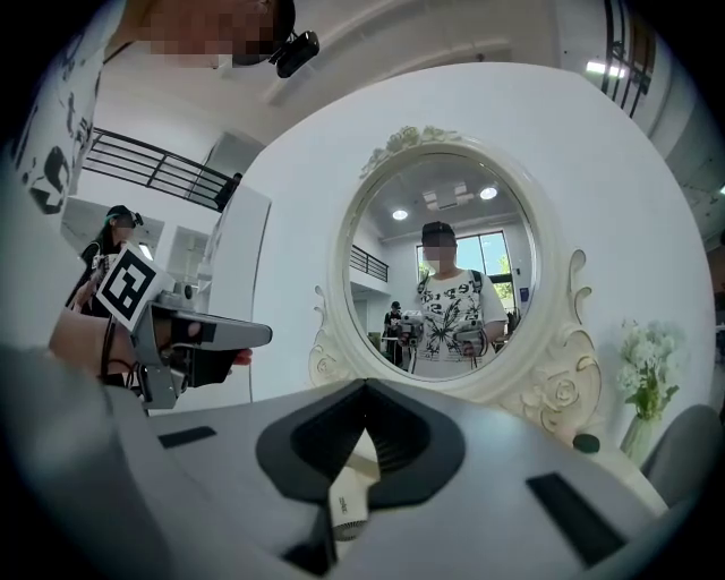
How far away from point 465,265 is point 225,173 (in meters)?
5.096

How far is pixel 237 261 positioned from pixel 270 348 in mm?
582

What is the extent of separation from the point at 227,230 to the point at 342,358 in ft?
3.378

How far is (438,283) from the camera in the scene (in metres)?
0.356

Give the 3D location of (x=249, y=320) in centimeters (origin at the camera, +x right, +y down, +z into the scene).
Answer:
(-69.6, 17.8, 92.2)

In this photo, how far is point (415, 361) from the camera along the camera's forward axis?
350 millimetres

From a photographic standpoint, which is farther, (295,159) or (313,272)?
(295,159)

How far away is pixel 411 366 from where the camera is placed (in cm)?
35.1

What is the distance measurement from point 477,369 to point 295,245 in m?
0.748

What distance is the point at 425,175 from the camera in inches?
15.58

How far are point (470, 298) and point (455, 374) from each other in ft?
0.506

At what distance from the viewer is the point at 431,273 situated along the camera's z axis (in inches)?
14.57

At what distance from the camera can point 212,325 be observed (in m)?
0.128

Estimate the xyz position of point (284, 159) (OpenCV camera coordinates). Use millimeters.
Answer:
(-653, -1085, 1131)

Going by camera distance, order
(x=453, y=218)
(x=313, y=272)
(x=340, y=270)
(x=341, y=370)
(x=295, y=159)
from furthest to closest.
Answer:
(x=295, y=159) > (x=313, y=272) > (x=340, y=270) > (x=341, y=370) > (x=453, y=218)

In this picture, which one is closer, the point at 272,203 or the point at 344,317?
the point at 344,317

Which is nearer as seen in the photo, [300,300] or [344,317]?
[344,317]

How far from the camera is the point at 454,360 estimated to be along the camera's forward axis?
30.4 cm

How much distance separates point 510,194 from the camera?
0.263m

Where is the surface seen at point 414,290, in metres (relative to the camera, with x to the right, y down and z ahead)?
(0.115, -0.001, 0.387)

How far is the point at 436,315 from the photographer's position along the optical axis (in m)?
0.347

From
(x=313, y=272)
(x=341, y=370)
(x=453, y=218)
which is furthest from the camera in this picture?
(x=313, y=272)

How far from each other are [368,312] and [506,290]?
0.314 metres
